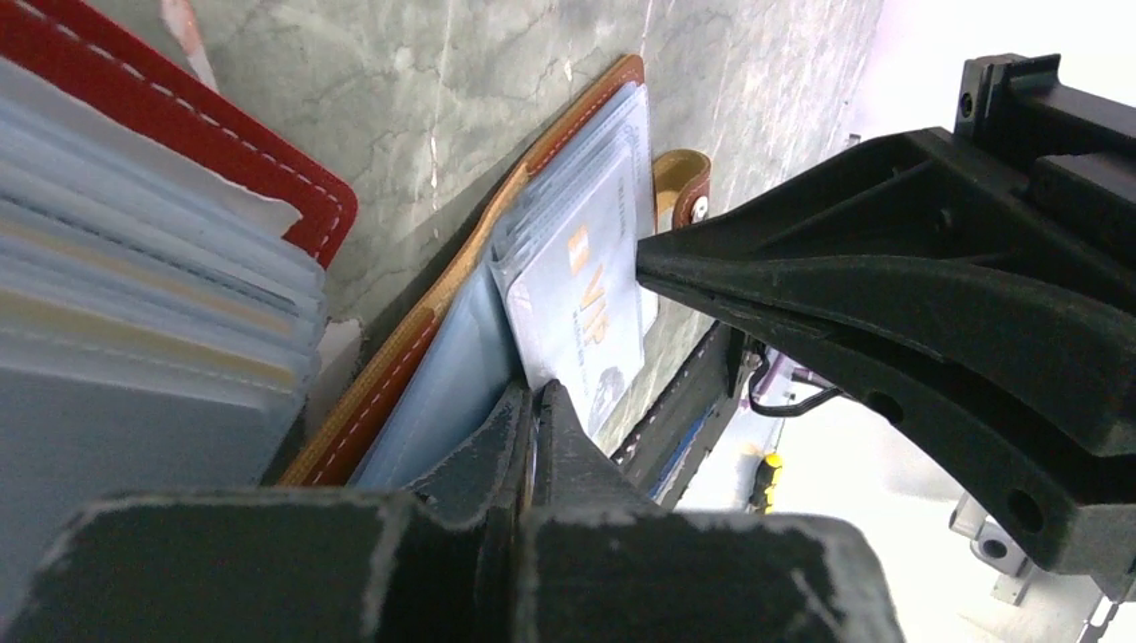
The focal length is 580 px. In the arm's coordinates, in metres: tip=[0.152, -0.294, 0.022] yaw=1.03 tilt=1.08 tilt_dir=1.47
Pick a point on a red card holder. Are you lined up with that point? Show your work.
Red card holder: pixel (60, 39)
Spot straight below the gripper: (542, 392)
Gap right in the picture ≈ -0.075 m
Gap up in the picture ≈ 0.084 m
Picture right, in the arm's axes = (cos(yaw), sin(yaw)) = (cos(1.03), sin(1.03)) = (0.515, 0.857)
Picture up, in the arm's axes = (-sin(yaw), cos(yaw)) = (-0.857, 0.515)
Move = gap right × picture right + gap up × picture up = -0.075 × (0.515, 0.857) + 0.084 × (-0.857, 0.515) = (-0.111, -0.021) m
New position = tip + move = (0.152, -0.294) + (-0.111, -0.021) = (0.041, -0.315) m
Length of the move = √((-0.111)² + (-0.021)²) = 0.113 m
Lined up (within 0.02 m)? 0.113 ≥ 0.02, so no
